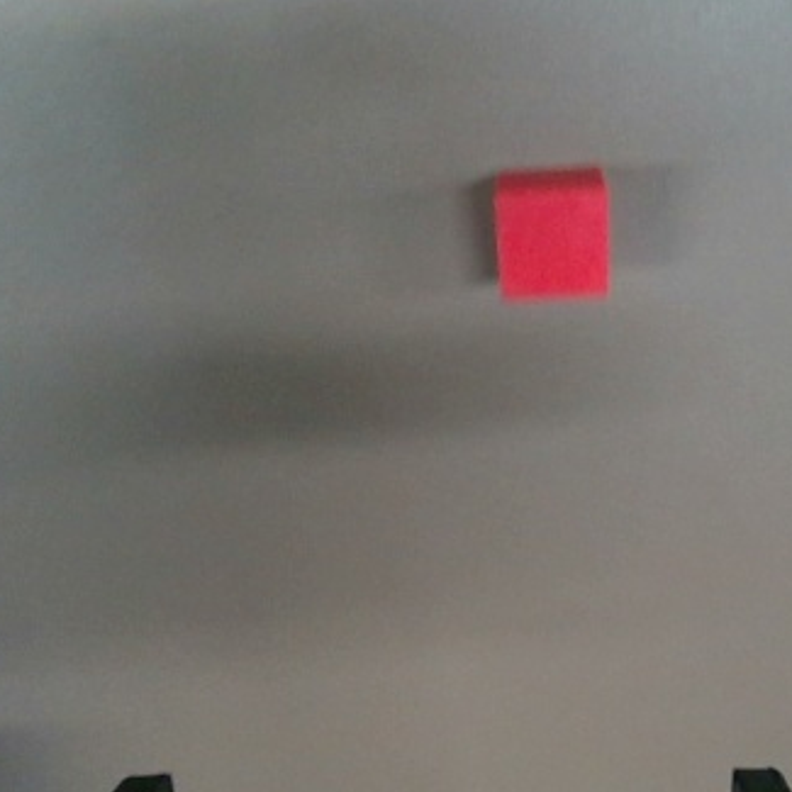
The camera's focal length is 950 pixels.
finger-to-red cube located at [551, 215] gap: 19 centimetres
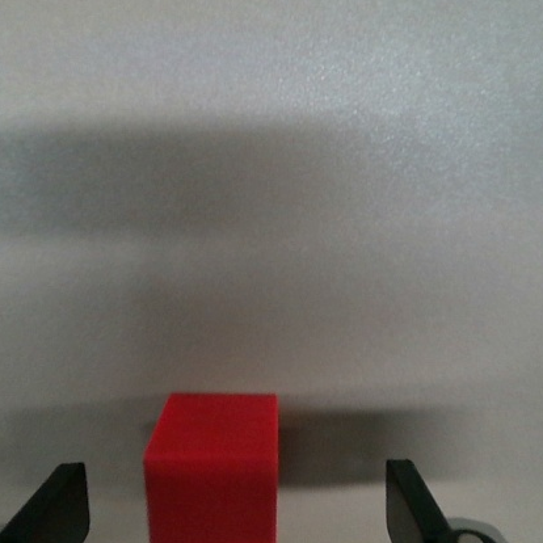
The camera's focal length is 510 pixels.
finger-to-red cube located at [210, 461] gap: 4 centimetres
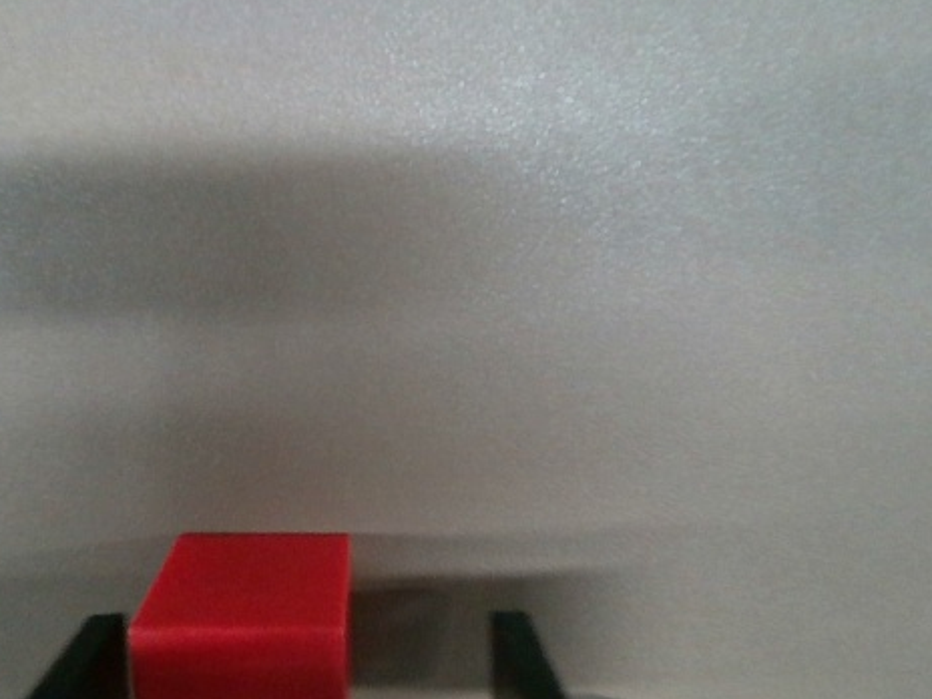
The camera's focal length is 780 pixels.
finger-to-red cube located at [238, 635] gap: 4 centimetres
